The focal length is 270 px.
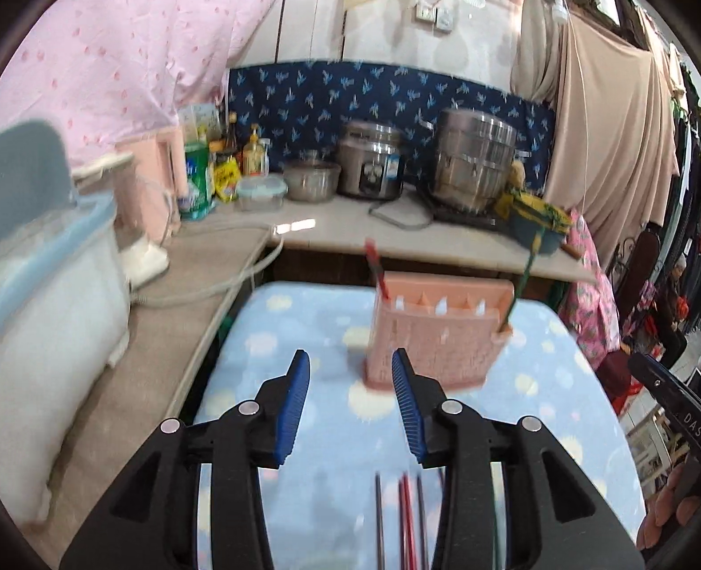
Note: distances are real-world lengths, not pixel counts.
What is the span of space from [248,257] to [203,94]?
0.802 m

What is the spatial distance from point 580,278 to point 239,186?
1.110m

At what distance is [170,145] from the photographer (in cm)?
40.4

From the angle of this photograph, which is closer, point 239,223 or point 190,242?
point 190,242

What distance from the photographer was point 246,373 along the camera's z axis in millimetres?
344

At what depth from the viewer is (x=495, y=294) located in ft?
1.083

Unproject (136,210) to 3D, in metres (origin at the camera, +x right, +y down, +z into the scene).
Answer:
(-0.414, -0.144, 0.395)

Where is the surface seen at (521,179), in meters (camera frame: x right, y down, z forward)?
(0.639, -0.391, 0.817)

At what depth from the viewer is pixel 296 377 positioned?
98 millimetres

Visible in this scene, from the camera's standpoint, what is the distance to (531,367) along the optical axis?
38.2 centimetres

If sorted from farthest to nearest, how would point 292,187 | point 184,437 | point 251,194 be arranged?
point 292,187
point 251,194
point 184,437

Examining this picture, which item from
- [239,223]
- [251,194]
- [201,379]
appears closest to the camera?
[201,379]

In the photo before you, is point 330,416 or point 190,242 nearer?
point 330,416

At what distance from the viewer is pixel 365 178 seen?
0.811 meters

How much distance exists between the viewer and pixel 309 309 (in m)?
0.474

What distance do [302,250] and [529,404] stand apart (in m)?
0.632

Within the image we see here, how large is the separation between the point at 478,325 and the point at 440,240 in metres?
0.460

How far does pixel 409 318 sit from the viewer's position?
0.273m

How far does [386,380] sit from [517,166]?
3.038ft

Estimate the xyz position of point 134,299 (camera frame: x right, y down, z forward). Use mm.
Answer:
(-325, 22, 317)

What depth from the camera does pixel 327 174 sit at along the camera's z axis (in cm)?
77.6

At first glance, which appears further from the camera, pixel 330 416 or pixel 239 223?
pixel 239 223

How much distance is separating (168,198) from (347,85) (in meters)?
0.800
